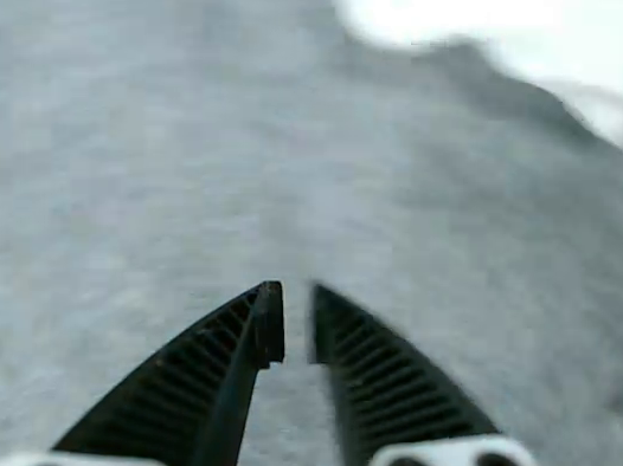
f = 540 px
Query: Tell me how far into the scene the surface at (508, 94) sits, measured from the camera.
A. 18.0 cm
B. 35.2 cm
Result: A. 18.0 cm
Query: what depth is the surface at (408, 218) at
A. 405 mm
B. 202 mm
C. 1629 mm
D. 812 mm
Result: B. 202 mm
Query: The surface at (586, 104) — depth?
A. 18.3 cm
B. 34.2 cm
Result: A. 18.3 cm
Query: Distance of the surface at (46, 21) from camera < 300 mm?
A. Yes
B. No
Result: A. Yes
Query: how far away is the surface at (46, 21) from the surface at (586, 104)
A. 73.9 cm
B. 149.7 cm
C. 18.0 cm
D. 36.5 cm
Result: C. 18.0 cm
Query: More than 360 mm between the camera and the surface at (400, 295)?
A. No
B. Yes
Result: A. No
